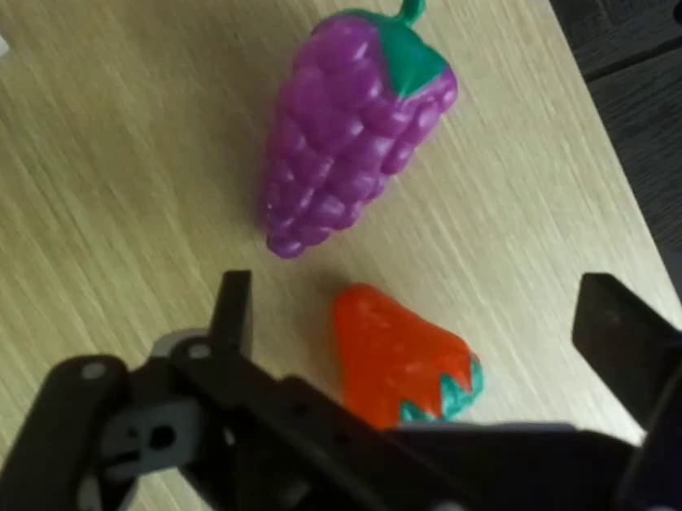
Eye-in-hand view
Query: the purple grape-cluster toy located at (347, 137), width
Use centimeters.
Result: 4.2
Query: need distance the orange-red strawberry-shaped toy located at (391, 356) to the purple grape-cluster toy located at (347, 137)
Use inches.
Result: 2.6
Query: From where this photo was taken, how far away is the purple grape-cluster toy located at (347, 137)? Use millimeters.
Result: 166
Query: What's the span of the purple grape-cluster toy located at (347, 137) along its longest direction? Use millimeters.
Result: 70
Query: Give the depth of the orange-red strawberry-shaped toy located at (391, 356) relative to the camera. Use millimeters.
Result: 174
